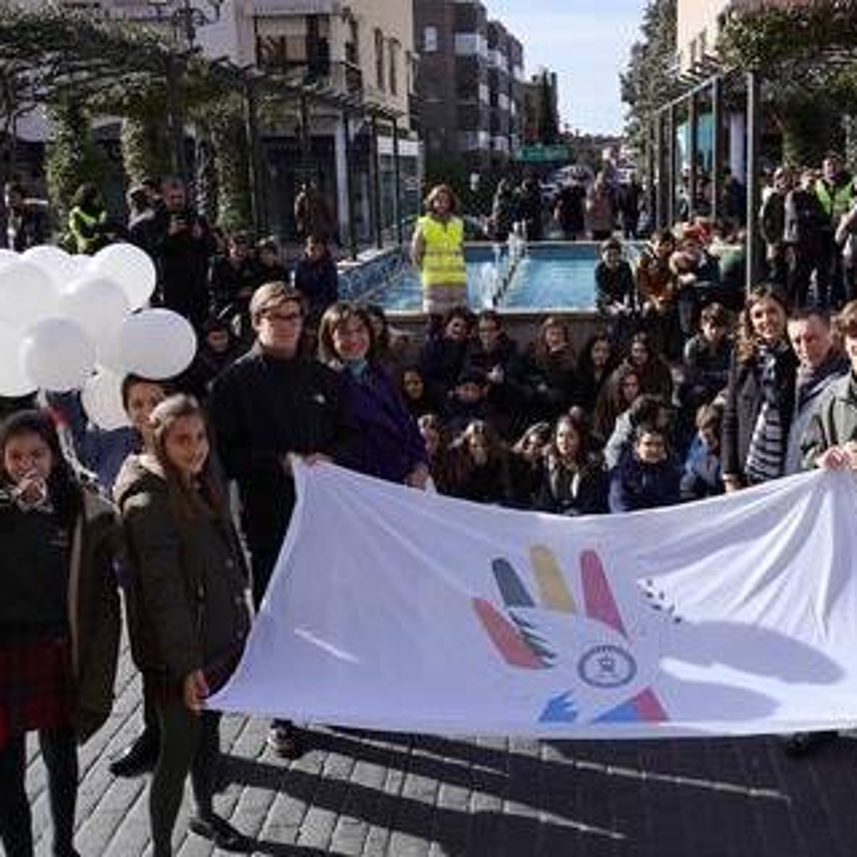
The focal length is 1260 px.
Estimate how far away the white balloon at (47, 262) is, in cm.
494.1
